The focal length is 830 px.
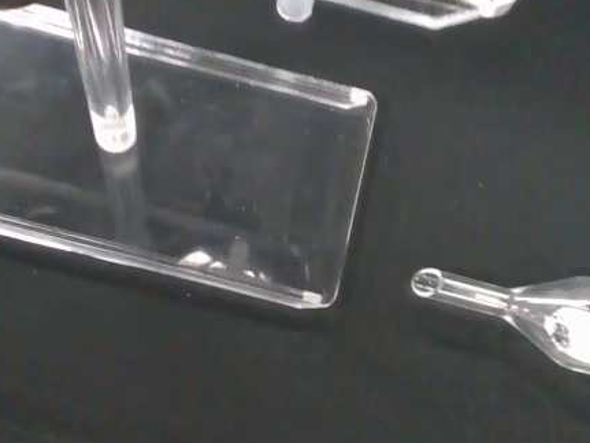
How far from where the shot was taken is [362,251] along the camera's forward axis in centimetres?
33.2

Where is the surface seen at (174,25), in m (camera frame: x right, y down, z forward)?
(-0.051, -0.084, 0.357)

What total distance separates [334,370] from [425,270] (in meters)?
0.06

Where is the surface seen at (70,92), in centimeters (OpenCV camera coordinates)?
(-9.1, -5.3, 33.9)

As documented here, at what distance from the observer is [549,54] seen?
376mm

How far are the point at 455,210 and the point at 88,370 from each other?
15.8 cm

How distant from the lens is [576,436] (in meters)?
0.32

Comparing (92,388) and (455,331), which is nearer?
(92,388)

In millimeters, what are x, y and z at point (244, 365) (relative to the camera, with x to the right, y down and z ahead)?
(-19, 54, 311)

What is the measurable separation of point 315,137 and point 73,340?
0.414 ft

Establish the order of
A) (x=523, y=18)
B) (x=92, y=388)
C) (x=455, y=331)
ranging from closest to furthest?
(x=92, y=388)
(x=455, y=331)
(x=523, y=18)

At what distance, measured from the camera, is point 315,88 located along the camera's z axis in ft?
1.16

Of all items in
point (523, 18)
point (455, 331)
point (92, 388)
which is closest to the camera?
point (92, 388)

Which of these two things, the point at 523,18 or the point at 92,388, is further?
the point at 523,18

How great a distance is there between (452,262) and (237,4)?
0.14 m

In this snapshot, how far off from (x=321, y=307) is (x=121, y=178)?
0.307ft

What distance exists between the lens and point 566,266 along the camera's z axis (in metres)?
0.34

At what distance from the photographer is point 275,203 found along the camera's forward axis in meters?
0.33

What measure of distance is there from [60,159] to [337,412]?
0.14 meters

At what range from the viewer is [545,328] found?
1.076ft

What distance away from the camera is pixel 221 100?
34.7 centimetres

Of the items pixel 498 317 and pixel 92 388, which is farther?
pixel 498 317

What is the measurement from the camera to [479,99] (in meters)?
0.36
